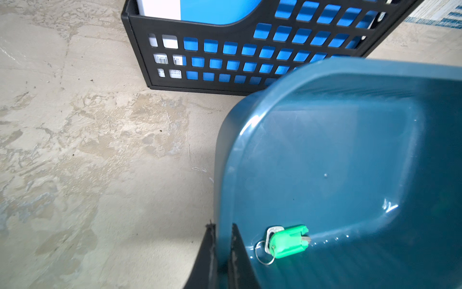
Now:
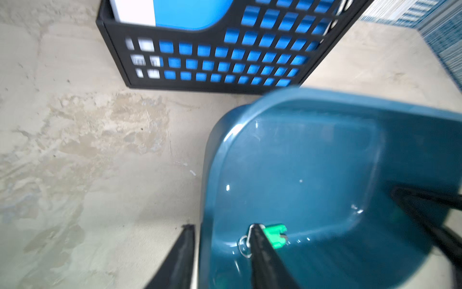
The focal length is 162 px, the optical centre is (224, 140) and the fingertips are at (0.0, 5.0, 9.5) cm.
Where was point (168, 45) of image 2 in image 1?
[192, 42]
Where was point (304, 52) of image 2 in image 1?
[343, 50]
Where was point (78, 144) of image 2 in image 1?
[97, 143]
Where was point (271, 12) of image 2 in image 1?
[309, 4]
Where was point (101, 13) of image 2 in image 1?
[126, 9]
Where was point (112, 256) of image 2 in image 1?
[123, 267]
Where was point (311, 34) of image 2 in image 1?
[354, 28]
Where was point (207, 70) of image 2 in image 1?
[231, 71]
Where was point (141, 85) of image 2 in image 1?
[162, 85]
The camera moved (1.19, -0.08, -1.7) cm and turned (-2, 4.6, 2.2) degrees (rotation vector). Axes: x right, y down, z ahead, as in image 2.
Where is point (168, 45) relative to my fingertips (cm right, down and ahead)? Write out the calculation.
Match in image 1: (192, 42)
Lens distortion: small
Without the rotation = (192, 42) rotated by (2, -4.6, -2.2) degrees = (173, 34)
Parallax in y = 34 - 45 = -11 px
Pixels from centre = 34 - 140 = -106 px
Depth = (focal length * move down - pixels from centre * move ahead) / parallax = (162 * (-0.08) - (-106) * (-1.7)) / (-11) = (-12.96 - 180.2) / (-11) = -193.16 / (-11) = 17.6 cm
Right of the camera ≈ -6.0 cm
Down from the camera ≈ -9.7 cm
Offset = (right, down, depth) - fingertips = (-6.0, -9.7, 17.6) - (0.0, 5.0, 9.5) = (-6.0, -14.7, 8.1) cm
Between the fingers? no
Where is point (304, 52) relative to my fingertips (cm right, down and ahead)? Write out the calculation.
Match in image 1: (343, 50)
Lens distortion: small
Without the rotation = (343, 50) rotated by (2, -4.6, -2.2) degrees = (323, 43)
Parallax in x = 323 - 304 = 19 px
Pixels from centre = 323 - 224 = 99 px
Depth = (focal length * move right - pixels from centre * move ahead) / parallax = (162 * 1.19 - 99 * (-1.7)) / 19 = (192.78 - (-168.3)) / 19 = 361.08 / 19 = 19.0 cm
Right of the camera ≈ 9.5 cm
Down from the camera ≈ -9.7 cm
Offset = (right, down, depth) - fingertips = (9.5, -9.7, 19.0) - (0.0, 5.0, 9.5) = (9.5, -14.7, 9.5) cm
Between the fingers? no
